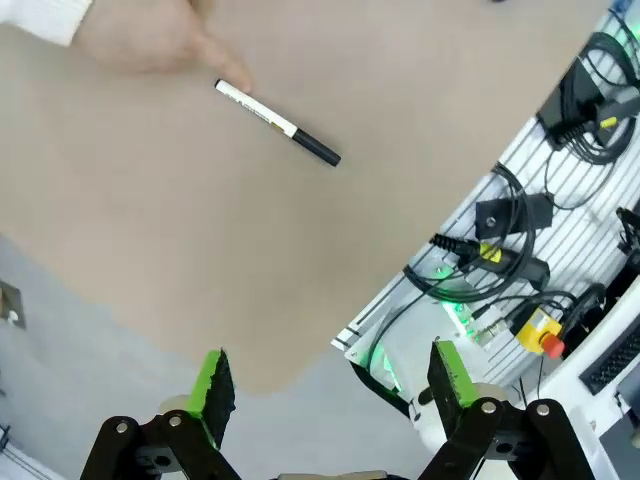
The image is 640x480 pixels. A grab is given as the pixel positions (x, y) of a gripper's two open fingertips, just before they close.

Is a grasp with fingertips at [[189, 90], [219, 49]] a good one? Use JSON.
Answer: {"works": false, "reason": "misses"}

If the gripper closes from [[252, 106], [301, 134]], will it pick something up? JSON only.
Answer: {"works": false, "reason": "too_narrow"}

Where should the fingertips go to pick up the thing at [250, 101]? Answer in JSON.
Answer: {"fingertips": [[267, 134], [286, 106]]}

